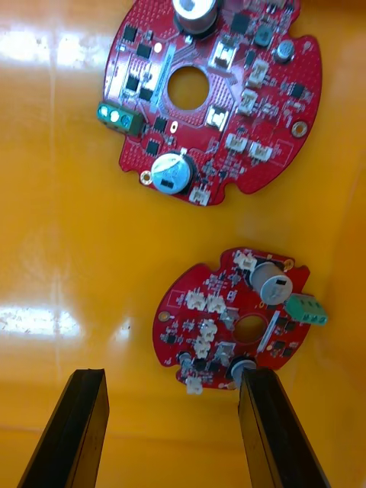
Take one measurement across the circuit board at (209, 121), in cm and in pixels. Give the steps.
True size ≈ 7.1 cm
Edges: (209, 29), (209, 204)
Apparent size = 204 − 29 = 175 px
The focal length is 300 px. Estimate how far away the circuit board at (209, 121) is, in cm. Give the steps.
Depth = focal length × true size ÷ apparent size = 300 × 7.1 ÷ 175 = 12.2 cm
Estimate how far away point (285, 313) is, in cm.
16.6
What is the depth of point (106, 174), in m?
0.146
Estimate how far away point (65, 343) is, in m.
0.180
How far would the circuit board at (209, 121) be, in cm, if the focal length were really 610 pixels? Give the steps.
Depth = focal length × true size ÷ apparent size = 610 × 7.1 ÷ 175 = 24.7 cm
